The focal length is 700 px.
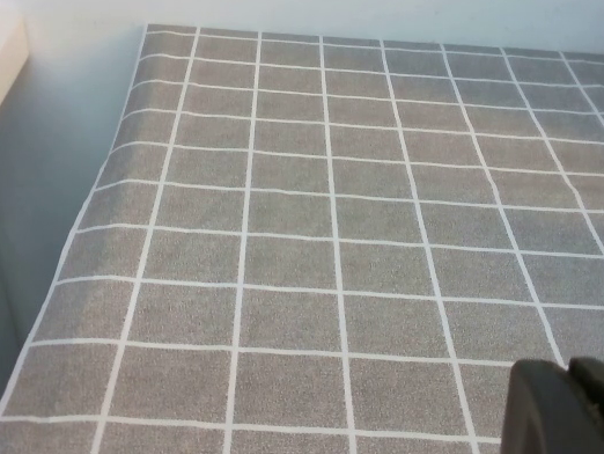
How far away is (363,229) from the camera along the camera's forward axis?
390 millimetres

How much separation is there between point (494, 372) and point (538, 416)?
0.233 metres

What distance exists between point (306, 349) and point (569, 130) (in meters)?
0.292

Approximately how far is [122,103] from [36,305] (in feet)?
0.956

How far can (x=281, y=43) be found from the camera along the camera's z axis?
1.871 ft

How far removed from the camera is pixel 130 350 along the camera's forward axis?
30.6 centimetres

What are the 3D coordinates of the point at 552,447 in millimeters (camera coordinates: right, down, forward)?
(30, 26, 83)

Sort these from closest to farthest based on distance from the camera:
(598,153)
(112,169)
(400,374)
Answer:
1. (400,374)
2. (112,169)
3. (598,153)

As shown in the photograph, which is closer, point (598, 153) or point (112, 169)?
point (112, 169)

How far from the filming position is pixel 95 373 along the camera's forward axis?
0.294 meters

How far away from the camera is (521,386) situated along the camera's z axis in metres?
0.106

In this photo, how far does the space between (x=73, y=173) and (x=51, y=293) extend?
0.364m

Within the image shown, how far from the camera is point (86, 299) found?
0.327 m

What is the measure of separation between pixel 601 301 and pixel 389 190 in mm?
131

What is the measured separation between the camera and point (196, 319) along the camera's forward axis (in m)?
0.324

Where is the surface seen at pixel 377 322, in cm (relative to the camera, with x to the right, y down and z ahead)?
(3.6, 4.6, 33.3)

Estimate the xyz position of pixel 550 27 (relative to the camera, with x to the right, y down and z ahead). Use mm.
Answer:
(208, -168, 598)

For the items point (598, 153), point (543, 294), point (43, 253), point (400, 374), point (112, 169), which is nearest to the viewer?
point (400, 374)

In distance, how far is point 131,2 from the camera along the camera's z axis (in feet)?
1.848

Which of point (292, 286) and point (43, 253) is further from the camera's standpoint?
point (43, 253)

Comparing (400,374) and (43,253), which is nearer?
(400,374)

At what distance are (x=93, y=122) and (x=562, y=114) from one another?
39.7 cm

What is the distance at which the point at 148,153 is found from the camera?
42.8 centimetres
